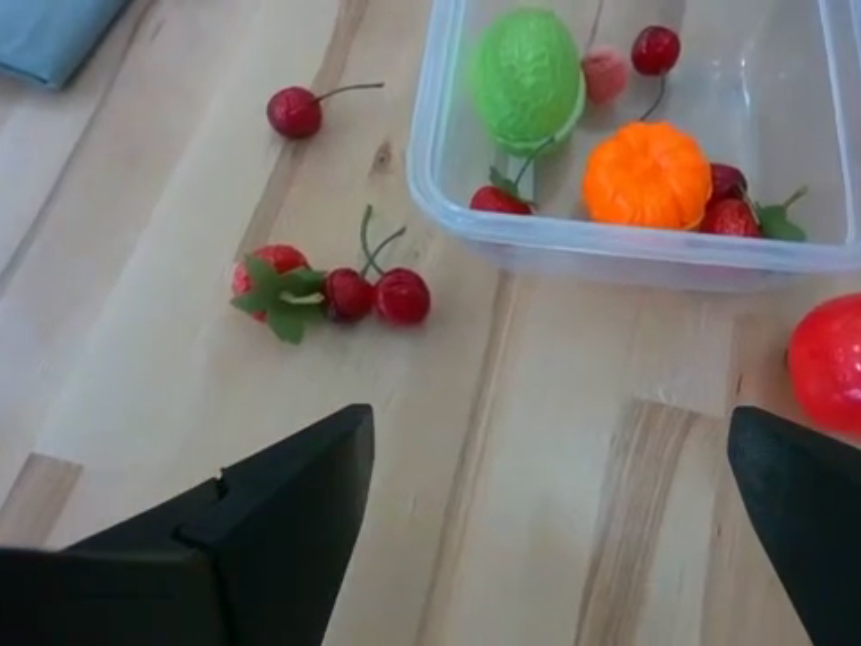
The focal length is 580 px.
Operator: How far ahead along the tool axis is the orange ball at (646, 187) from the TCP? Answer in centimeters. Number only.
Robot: 13.6
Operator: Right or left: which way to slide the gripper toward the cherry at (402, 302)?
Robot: left
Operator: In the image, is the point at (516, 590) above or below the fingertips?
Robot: Below.
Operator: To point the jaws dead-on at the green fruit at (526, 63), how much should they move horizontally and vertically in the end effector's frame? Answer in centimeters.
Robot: 0.1 left, then 7.6 up
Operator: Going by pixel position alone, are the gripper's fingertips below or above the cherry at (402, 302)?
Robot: Below.
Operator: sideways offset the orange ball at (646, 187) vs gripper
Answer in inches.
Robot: 1.8 right
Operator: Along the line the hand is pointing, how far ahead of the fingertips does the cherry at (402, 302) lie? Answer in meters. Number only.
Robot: 0.125
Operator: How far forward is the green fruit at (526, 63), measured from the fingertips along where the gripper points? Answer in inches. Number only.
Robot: 6.3
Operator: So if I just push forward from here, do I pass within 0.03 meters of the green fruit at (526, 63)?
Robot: Nope.
